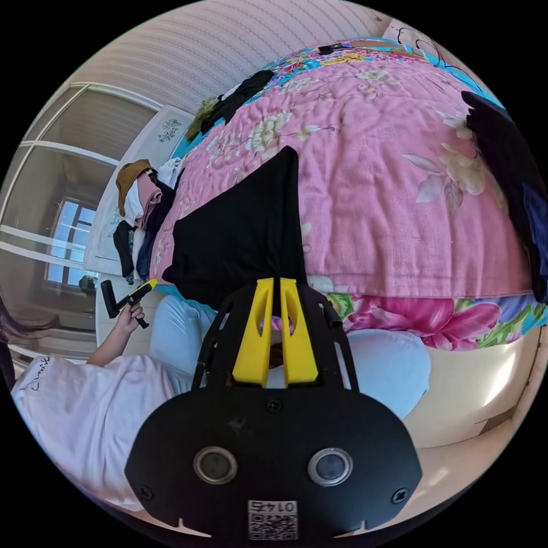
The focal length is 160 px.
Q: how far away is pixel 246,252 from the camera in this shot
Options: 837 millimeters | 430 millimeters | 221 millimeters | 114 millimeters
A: 221 millimeters
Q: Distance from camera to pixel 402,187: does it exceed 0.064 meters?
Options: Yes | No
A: Yes
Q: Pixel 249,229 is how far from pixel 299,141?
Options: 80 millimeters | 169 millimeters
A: 169 millimeters
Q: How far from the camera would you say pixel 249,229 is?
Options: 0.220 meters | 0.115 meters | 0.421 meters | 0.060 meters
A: 0.220 meters
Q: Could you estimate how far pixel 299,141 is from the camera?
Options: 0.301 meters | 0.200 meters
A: 0.200 meters
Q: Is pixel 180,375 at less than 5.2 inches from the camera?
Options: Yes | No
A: No
